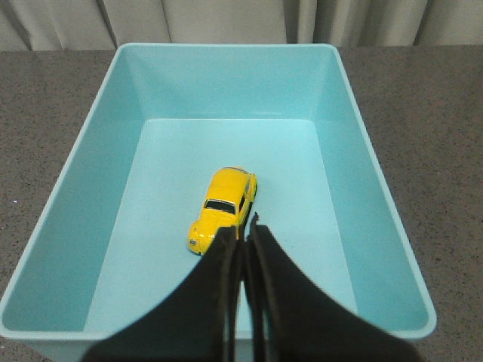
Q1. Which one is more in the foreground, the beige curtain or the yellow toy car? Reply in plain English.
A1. That would be the yellow toy car.

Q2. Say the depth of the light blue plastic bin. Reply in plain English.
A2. Around 344 millimeters.

